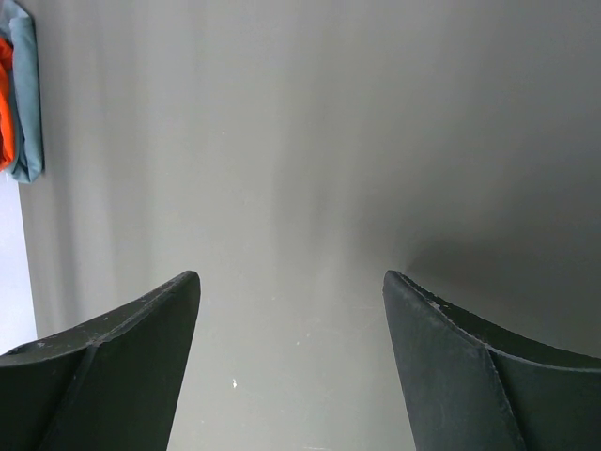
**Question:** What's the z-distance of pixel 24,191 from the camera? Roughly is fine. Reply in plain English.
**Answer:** By my estimate, pixel 24,191 is 58 cm from the camera.

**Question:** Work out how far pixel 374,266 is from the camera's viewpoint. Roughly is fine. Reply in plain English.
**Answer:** Pixel 374,266 sits 16 cm from the camera.

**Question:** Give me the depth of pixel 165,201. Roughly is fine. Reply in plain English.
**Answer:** Measured from the camera, pixel 165,201 is 28 cm away.

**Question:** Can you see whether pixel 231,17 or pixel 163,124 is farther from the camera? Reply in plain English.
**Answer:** Comparing pixel 231,17 with pixel 163,124, the object at greater depth is pixel 163,124.

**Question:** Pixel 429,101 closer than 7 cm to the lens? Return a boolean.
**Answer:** false

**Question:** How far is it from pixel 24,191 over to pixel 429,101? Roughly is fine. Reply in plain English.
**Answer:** A string stretched from pixel 24,191 to pixel 429,101 would measure 67 cm.

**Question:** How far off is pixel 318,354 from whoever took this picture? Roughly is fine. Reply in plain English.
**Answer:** Pixel 318,354 has a depth from the camera of 19 cm.

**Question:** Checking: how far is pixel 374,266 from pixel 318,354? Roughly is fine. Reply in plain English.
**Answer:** The vector from pixel 374,266 to pixel 318,354 has a length of 6 cm.

